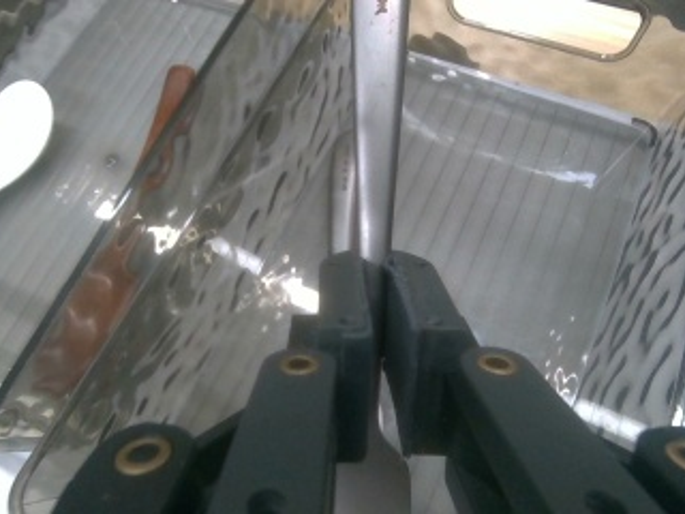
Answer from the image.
(1) Depth of the spot at pixel (238, 37) minus depth of the long flat silver metal utensil at (377, 129)?
A. 53 mm B. 102 mm
Solution: B.
(2) Please tell me the depth of the spot at pixel (195, 58) as seen from the camera.
A. 184 mm B. 274 mm
Solution: B.
(3) Give an estimate of the distance between the long flat silver metal utensil at (377, 129) and the spot at pixel (482, 97).
A. 378 mm B. 194 mm C. 736 mm D. 100 mm
Solution: B.
(4) Which sits further from the lens, the spot at pixel (482, 97) or the spot at pixel (311, 401)?
A. the spot at pixel (482, 97) B. the spot at pixel (311, 401)
Solution: A.
(5) What's the straight distance from the spot at pixel (401, 313) over to the spot at pixel (238, 37)?
A. 152 mm B. 303 mm
Solution: A.
